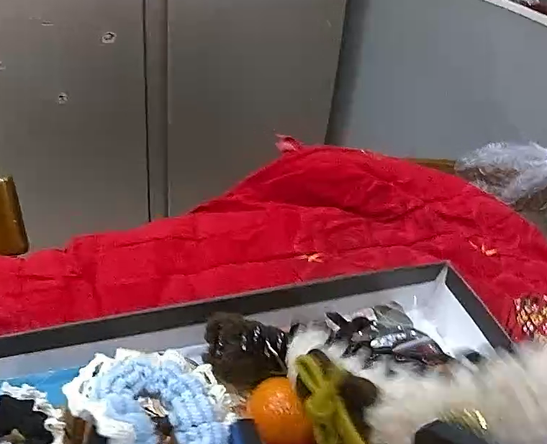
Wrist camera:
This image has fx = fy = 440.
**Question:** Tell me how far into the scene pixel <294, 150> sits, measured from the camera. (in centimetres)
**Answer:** The depth is 36.8 centimeters.

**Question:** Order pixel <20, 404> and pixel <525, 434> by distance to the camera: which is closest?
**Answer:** Should be pixel <525, 434>.

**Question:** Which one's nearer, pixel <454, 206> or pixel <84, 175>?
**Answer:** It looks like pixel <454, 206> is nearer.

